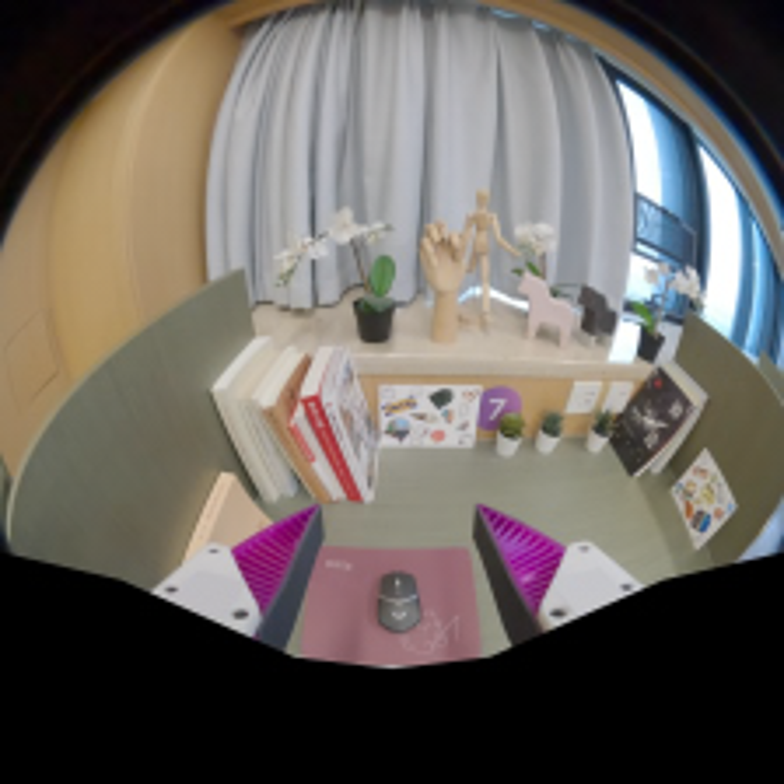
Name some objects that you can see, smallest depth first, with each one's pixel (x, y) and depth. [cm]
maroon mouse pad: [337, 624], 35.1 cm
gray computer mouse: [397, 593], 36.6 cm
book: [229, 516], 37.9 cm
book: [278, 393], 44.4 cm
book: [316, 383], 45.1 cm
book: [302, 428], 45.6 cm
white orchid plant: [344, 229], 45.9 cm
book: [250, 365], 47.6 cm
wooden hand model: [439, 250], 52.6 cm
wooden mannequin figure: [477, 225], 59.5 cm
pink horse figurine: [547, 309], 60.4 cm
small potted plant: [603, 425], 61.1 cm
small potted plant: [547, 435], 62.0 cm
small potted plant: [512, 428], 62.4 cm
sticker sheet: [411, 414], 64.6 cm

